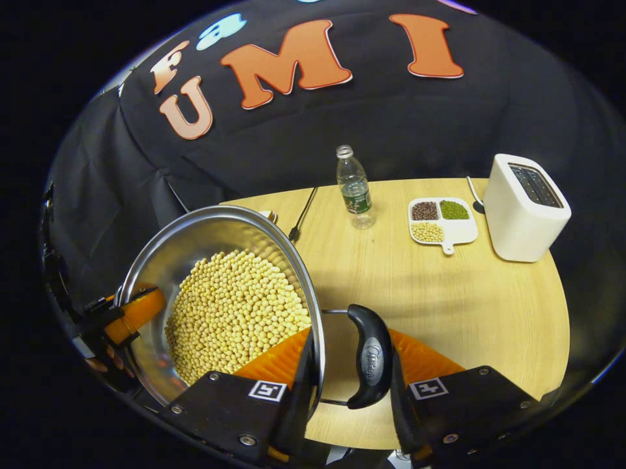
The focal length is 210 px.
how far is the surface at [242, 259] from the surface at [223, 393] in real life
roughly 7.0 inches
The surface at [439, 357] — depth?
2.9 inches from the camera.
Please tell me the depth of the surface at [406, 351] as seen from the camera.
3.3 inches from the camera.
